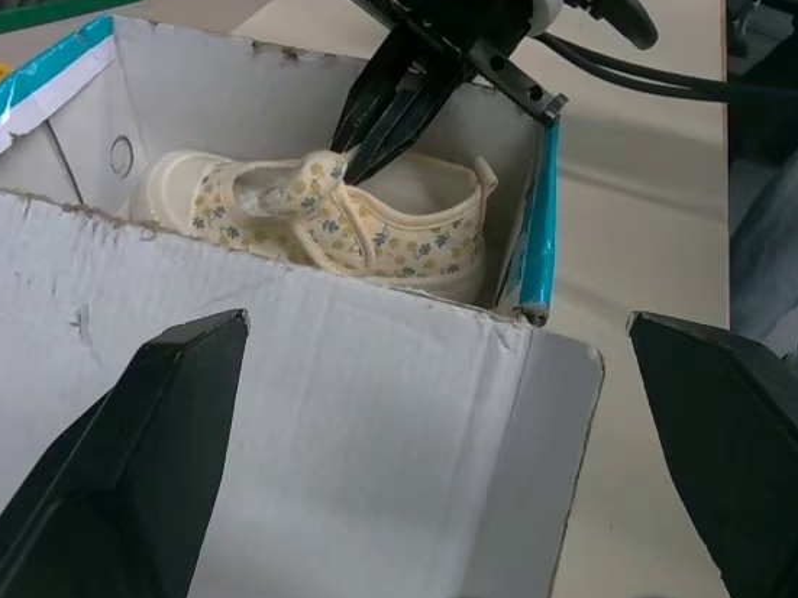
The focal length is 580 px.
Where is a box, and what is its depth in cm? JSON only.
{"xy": [412, 424], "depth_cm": 13.8}
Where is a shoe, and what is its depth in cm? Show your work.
Location: (404, 229)
Opposite edges: (140, 184), (480, 232)
Size in the image = √((480 - 140)² + (232 - 184)²) = 343 px
Actual size ≈ 13.3 cm
Distance from the camera = focal length × actual size / size in the image = 580 × 13.3 / 343 = 22.5 cm
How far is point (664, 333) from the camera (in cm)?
9.3
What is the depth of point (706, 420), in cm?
7.9
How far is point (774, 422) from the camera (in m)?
0.07
